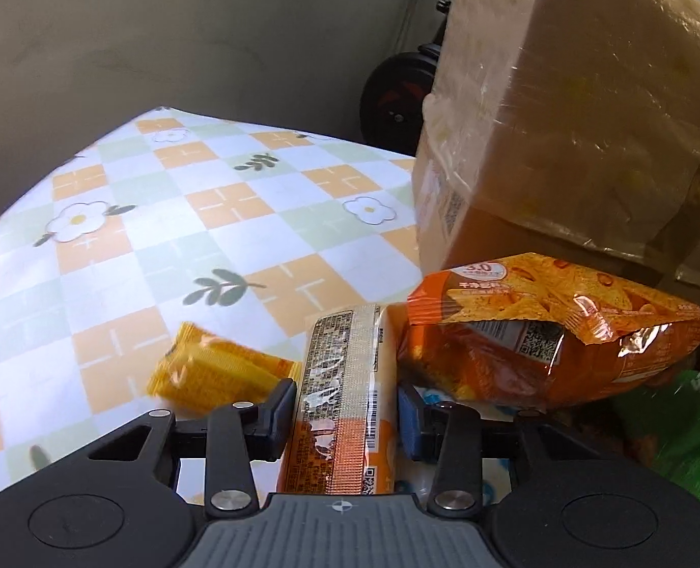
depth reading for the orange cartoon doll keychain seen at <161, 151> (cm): no orange cartoon doll keychain in view
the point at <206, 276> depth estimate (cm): 22
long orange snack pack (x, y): <345, 402>
